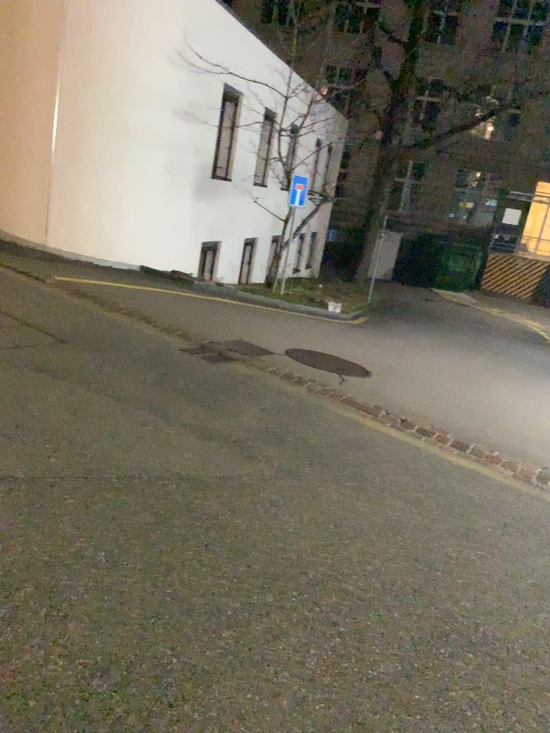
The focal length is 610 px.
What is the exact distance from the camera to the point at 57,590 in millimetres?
2336

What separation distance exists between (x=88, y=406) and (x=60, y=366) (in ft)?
2.48

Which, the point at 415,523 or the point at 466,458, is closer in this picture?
the point at 415,523

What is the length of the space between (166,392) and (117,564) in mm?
2202

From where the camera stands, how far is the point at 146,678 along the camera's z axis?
2031 mm

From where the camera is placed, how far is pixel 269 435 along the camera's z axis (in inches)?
170

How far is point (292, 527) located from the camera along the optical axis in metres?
3.17

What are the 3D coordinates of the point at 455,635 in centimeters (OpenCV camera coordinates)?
(78, 118, 260)

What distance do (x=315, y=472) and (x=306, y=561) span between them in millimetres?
1035

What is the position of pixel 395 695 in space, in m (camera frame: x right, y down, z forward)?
(0.44, 1.23, 2.22)

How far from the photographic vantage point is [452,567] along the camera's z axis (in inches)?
123

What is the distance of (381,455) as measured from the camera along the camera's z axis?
447cm

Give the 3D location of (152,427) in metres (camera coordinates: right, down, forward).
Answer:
(-0.80, 0.45, 4.00)

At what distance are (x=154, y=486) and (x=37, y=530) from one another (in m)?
0.72

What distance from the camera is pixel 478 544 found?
343 cm

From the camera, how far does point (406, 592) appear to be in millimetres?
2820

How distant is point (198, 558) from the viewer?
2729 mm

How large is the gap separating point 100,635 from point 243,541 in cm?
92

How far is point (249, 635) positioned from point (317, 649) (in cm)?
27
